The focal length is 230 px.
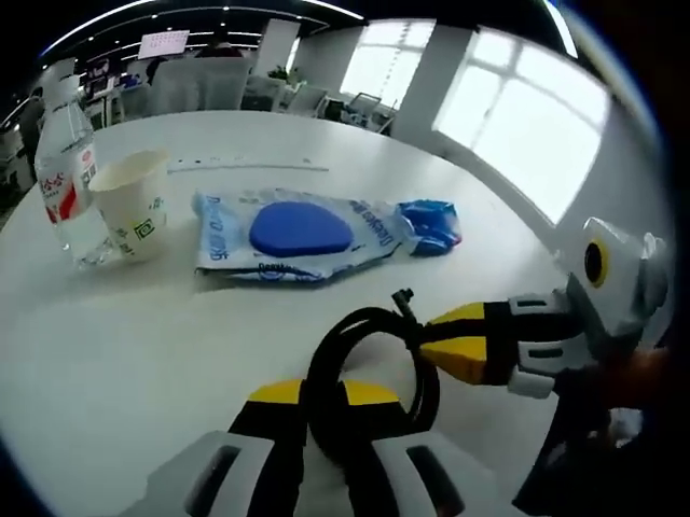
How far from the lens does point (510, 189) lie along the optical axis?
60.04 inches

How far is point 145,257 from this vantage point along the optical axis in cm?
15.8

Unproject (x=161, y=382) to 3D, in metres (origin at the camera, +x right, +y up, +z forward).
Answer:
(-0.122, -0.078, 0.107)

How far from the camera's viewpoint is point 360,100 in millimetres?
2152

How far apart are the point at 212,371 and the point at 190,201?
20.0 cm

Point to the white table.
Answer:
(129, 322)

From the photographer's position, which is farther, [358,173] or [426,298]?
[358,173]

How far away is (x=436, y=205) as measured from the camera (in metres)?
0.30

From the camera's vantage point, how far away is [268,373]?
13.8 centimetres

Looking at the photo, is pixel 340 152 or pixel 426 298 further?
pixel 340 152

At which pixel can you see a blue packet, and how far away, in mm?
(432, 224), 292 mm

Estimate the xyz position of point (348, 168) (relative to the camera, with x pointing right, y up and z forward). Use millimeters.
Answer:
(17, 173, 364)

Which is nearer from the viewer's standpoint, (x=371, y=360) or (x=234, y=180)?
(x=371, y=360)

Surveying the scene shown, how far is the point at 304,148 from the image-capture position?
1.274ft

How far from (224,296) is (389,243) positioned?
0.577 feet

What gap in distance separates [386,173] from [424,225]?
0.15m

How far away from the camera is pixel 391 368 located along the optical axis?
0.527 ft

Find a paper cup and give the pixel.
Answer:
[133,204]

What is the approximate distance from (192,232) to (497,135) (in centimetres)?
248.8

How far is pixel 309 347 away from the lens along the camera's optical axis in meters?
0.16
